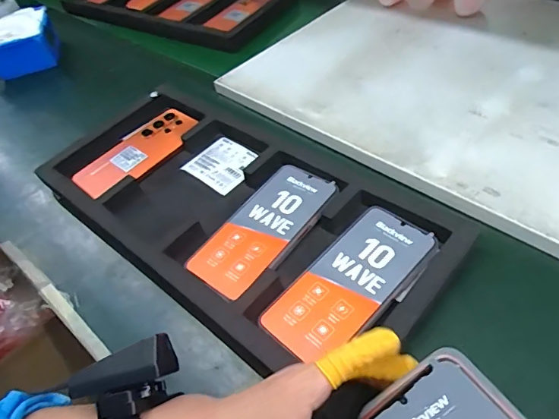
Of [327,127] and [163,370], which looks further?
[327,127]

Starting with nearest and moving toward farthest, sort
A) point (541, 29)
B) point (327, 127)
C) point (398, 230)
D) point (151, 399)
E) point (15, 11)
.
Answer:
point (151, 399), point (398, 230), point (327, 127), point (541, 29), point (15, 11)

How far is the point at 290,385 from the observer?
0.282m

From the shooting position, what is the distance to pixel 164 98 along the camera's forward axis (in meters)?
0.647

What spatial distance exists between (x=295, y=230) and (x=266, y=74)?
316mm

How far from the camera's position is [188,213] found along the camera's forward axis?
0.498 metres

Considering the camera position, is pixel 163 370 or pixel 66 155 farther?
pixel 66 155

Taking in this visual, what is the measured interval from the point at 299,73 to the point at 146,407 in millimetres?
496

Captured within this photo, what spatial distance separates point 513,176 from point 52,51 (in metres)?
0.786

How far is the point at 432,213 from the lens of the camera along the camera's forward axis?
0.438 metres

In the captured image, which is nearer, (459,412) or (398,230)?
(459,412)

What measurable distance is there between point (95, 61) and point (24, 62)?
0.119m

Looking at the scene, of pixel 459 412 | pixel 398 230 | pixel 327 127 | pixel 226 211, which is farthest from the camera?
pixel 327 127

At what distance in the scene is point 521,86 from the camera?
56.4cm

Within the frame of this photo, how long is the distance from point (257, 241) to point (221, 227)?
46 mm

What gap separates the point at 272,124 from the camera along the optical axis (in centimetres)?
58.9

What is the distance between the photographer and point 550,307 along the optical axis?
38.1cm

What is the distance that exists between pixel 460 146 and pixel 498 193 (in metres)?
0.077

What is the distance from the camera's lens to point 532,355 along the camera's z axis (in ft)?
1.192

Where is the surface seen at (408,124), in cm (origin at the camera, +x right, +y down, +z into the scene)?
(15.5, -10.3, 53.9)

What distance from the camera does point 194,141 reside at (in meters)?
0.583

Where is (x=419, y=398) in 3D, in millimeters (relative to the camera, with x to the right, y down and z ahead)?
(80, 108, 255)

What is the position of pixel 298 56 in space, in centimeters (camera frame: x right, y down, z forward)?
(2.9, -23.6, 69.0)
